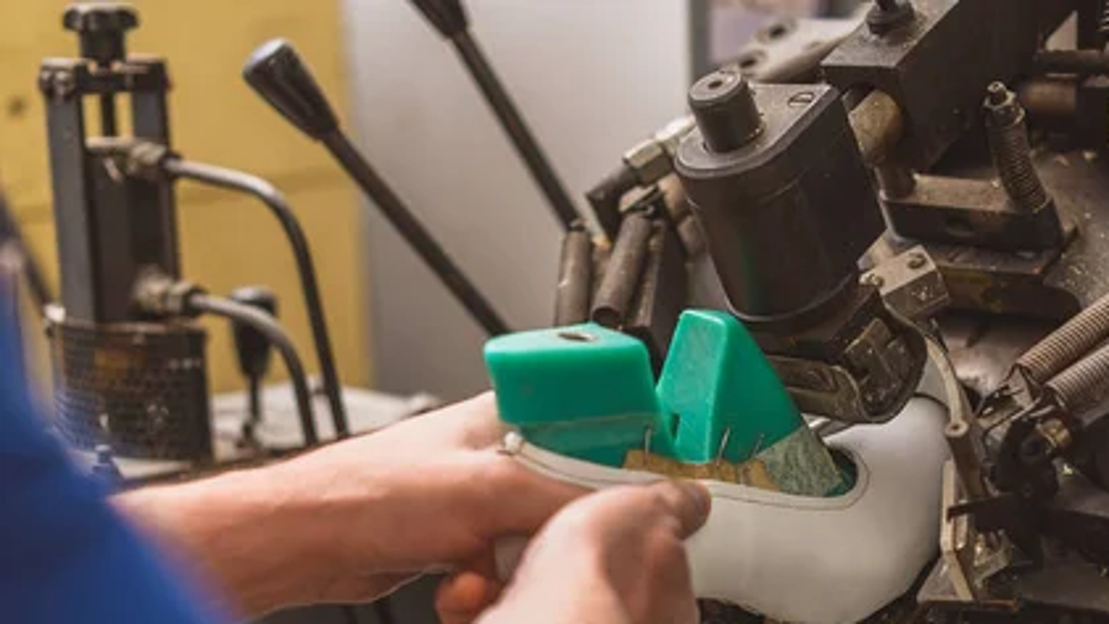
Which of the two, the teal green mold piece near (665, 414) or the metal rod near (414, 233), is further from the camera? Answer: The metal rod.
